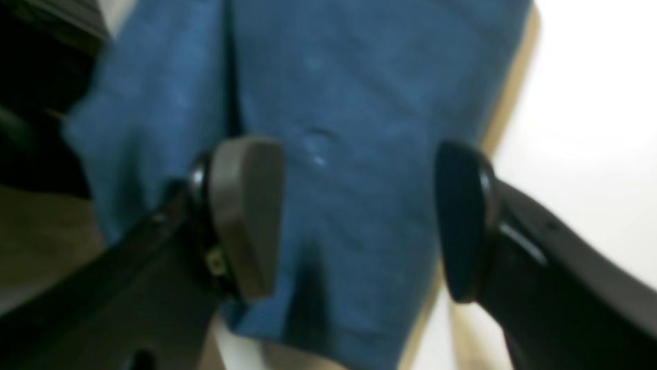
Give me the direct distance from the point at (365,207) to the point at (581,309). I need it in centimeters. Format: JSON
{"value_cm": 10.4}
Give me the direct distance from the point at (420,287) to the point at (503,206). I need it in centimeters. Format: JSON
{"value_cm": 8.1}
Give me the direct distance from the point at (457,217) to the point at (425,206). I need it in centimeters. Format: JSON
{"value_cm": 5.8}
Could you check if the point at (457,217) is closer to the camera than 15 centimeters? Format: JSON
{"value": true}
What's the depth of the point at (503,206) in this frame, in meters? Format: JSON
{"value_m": 0.079}
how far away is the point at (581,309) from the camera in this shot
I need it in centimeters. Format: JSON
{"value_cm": 5.8}
